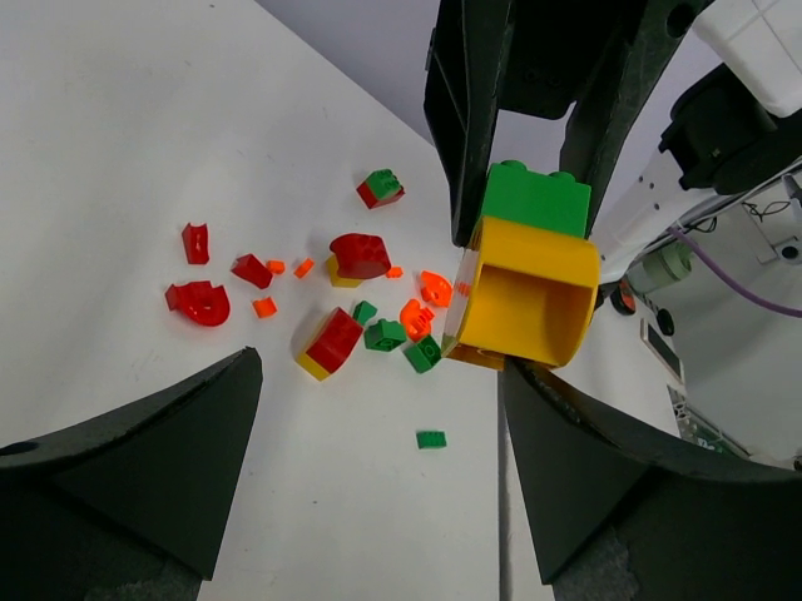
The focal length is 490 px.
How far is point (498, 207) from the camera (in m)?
0.146
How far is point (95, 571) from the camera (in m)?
0.073
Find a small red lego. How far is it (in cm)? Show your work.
Location: (248, 268)
Edge pixels: (236, 260), (271, 280)
Size in the image = sqrt((271 - 236)**2 + (280 - 260)**2) = 40 px
Physical size ~ 3.6 cm
Depth = focal length * physical size / size in the image = 490 * 3.6 / 40 = 44.1 cm
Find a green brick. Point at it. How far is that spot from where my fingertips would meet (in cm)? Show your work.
Where the fingertips would meet: at (379, 361), depth ~ 14.9 cm
Green brick: at (541, 200), depth ~ 14.7 cm
Forward = object depth - fingertip depth = 14.7 - 14.9 = -0.2 cm
Right of the fingertips ~ 4.9 cm
Down from the fingertips ~ -4.8 cm
Total distance = sqrt(forward**2 + right**2 + down**2) = sqrt((-0.2)**2 + 4.9**2 + (-4.8)**2) = 6.9 cm
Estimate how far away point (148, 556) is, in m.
0.087
